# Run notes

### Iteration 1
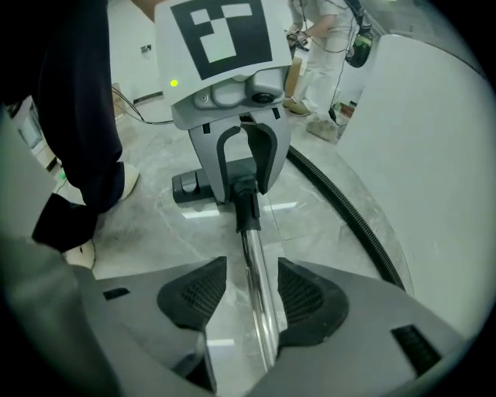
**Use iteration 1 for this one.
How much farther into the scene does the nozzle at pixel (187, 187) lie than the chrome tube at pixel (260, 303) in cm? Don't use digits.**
Eight centimetres

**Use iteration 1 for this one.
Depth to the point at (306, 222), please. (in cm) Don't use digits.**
Twenty-three centimetres


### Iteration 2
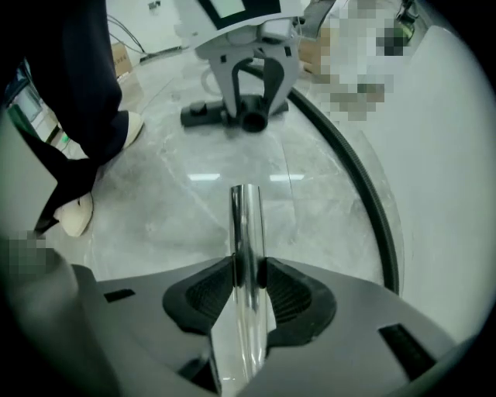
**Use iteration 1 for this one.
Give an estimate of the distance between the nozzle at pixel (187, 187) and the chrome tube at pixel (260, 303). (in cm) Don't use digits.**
Twenty-two centimetres

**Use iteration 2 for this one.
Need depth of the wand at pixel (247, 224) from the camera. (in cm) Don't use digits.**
Eleven centimetres

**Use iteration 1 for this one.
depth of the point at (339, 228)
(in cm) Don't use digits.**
Twenty-three centimetres

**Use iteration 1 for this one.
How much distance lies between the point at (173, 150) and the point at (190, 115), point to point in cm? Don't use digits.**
Thirty-four centimetres

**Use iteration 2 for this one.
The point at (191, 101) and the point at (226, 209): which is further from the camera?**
The point at (191, 101)

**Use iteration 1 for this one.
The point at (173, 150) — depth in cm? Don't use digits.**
Thirty-three centimetres

